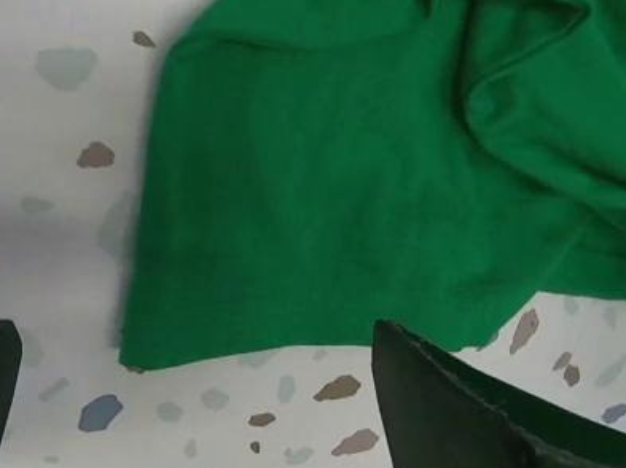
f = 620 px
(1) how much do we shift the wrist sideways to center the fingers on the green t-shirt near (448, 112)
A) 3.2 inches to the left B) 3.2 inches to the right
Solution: B
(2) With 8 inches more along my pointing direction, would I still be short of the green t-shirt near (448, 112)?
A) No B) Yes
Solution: A
